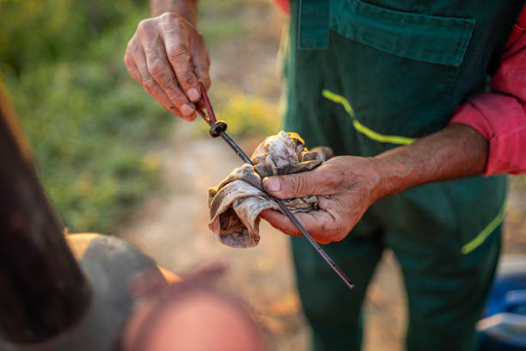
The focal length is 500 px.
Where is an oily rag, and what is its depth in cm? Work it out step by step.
Location: (250, 193)
Opposite edges: (215, 232), (304, 144)
Span in the image = √((304 − 215)² + (232 − 144)²) = 125 px
Physical span ≈ 18.0 cm
Distance = focal length × physical span / span in the image = 500 × 18.0 / 125 = 72.0 cm
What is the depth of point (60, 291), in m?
0.497
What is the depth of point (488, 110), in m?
0.772
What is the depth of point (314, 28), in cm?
84.3
